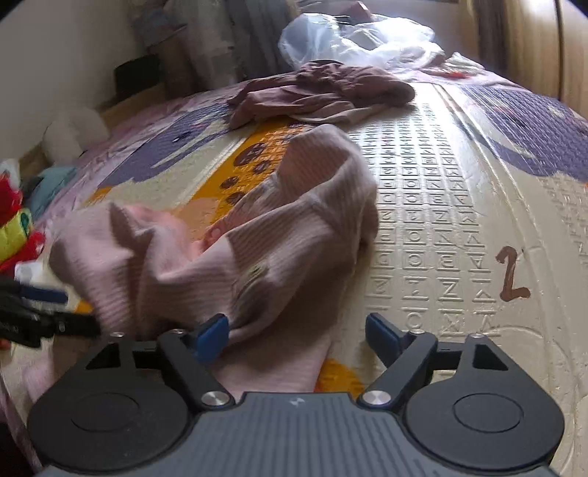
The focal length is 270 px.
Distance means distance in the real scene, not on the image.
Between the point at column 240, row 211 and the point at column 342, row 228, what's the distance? Roughly 10.7 cm
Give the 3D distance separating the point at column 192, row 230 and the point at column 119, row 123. Roughly 150.8 cm
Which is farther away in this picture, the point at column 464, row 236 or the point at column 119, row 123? The point at column 119, row 123
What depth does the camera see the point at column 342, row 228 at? Roughly 17.4 cm
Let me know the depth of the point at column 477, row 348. Roughly 7.6 cm
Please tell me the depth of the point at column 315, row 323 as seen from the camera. Roughly 16.6 cm
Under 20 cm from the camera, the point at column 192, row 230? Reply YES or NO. NO
